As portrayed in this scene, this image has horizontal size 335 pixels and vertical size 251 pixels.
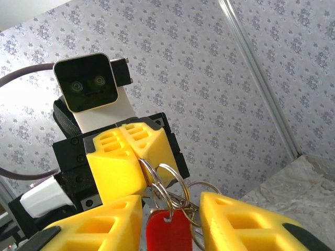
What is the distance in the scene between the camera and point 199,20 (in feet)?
2.595

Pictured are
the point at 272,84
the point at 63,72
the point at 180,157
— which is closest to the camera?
the point at 63,72

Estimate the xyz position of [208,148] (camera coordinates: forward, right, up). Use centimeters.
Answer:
(82.4, 16.3, -9.3)

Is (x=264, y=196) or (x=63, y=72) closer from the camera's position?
(x=63, y=72)

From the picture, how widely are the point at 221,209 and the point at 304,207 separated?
27.06 inches

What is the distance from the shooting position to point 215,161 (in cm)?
83.3

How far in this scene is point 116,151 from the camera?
11.7 cm

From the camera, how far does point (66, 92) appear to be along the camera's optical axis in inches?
6.42

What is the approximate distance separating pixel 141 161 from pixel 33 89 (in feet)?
2.468

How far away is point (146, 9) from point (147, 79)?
10.23 inches

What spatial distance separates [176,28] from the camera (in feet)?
2.546

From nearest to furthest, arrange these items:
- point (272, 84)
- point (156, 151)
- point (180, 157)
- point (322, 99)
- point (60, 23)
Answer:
1. point (156, 151)
2. point (180, 157)
3. point (322, 99)
4. point (60, 23)
5. point (272, 84)

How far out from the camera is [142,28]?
2.466ft

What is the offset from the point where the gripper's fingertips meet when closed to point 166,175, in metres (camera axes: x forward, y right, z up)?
(0.022, -0.002, 0.007)

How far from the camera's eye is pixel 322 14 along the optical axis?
20.68 inches

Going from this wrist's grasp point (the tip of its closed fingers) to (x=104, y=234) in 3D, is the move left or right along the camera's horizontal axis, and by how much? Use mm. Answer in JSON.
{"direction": "left", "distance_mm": 20}

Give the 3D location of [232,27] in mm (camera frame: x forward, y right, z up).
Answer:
(810, 255, 393)

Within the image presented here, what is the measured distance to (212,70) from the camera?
812 mm

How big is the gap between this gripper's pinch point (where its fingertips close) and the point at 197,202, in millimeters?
794

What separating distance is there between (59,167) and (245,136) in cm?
80.5

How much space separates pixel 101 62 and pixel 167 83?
24.59 inches

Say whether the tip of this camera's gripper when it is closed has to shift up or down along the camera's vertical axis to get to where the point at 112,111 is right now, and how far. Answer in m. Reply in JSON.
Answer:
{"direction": "up", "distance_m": 0.048}

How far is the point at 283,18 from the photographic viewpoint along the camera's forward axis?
0.626 metres

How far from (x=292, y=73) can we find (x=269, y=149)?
1.097ft

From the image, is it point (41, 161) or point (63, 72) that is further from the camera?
point (41, 161)

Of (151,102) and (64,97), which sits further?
(151,102)

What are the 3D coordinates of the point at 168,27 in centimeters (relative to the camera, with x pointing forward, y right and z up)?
(77.0, 0.0, 37.0)
